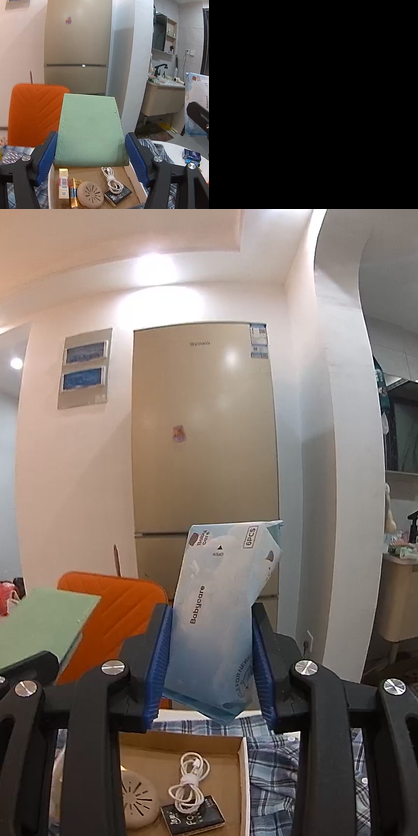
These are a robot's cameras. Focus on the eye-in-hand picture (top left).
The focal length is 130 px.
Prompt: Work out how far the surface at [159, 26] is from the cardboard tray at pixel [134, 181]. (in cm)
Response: 190.1cm

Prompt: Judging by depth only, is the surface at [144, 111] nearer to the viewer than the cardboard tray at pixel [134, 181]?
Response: no

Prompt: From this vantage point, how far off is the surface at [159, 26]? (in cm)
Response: 144.2cm

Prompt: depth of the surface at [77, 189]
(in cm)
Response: 24.5cm

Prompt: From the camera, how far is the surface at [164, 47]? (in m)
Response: 1.622m

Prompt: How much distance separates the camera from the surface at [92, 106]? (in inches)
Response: 5.6in

